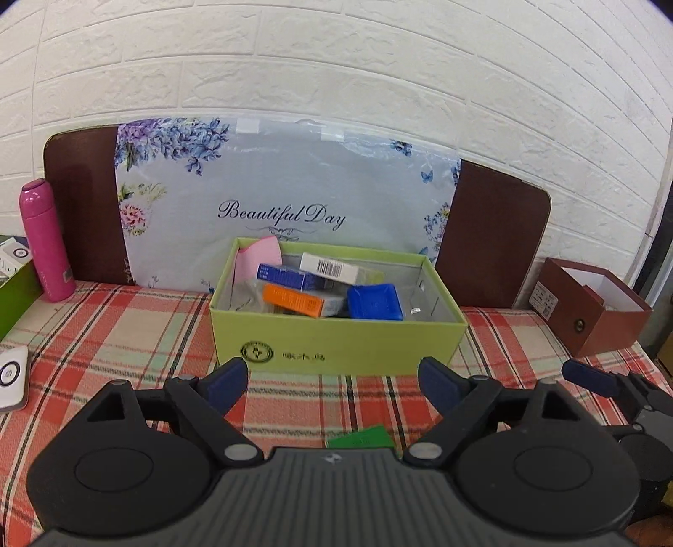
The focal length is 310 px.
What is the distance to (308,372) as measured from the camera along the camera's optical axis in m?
0.343

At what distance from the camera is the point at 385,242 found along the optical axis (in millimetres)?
440

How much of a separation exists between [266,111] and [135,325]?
328mm

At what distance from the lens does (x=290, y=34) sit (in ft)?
0.971

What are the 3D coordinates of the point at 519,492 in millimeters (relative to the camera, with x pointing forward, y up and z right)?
(41, -39, 35)

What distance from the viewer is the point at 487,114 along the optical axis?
14.59 inches

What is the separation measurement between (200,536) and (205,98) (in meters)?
0.431

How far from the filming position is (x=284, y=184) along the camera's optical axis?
0.382 metres

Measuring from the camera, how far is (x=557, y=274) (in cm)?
47.4

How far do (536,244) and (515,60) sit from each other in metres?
0.321

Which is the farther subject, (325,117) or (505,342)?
(505,342)

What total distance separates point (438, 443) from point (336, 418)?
26.1 centimetres

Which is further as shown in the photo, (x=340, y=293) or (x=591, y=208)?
(x=591, y=208)

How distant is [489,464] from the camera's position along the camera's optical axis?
0.051 m

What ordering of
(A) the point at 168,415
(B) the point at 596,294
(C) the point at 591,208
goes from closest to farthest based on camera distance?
(A) the point at 168,415, (C) the point at 591,208, (B) the point at 596,294

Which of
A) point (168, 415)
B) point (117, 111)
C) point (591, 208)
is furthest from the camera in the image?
point (591, 208)

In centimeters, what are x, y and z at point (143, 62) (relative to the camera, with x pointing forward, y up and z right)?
(28.0, 29.8, -25.3)

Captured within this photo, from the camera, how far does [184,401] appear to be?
7.8cm

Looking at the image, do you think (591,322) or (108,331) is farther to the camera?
(591,322)

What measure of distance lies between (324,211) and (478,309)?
1.061 ft

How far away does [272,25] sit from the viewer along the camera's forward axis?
0.285 metres

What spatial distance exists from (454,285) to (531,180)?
0.232 m

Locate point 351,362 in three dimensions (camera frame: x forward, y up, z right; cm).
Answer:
(33.9, -8.6, 2.1)
